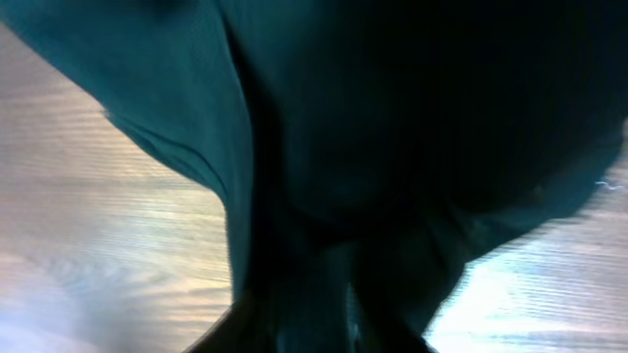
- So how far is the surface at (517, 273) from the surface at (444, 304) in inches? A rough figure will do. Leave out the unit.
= 2
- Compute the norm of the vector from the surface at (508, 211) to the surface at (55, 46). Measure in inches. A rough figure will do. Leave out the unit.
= 11
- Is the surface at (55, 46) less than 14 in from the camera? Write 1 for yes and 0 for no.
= 1
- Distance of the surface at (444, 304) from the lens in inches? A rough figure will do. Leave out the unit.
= 8
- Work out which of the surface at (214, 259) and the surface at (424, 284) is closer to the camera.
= surface at (424, 284)
